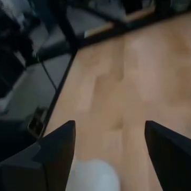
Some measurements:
From the hand camera's perspective, the globe at pixel (x=93, y=177) is offset from the gripper centerline by 17.7 centimetres down.
The side of the gripper that the globe at pixel (x=93, y=177) is on is the left.
Along the gripper's pointing direction, the globe at pixel (x=93, y=177) lies ahead of the fingertips by 12.9 centimetres.
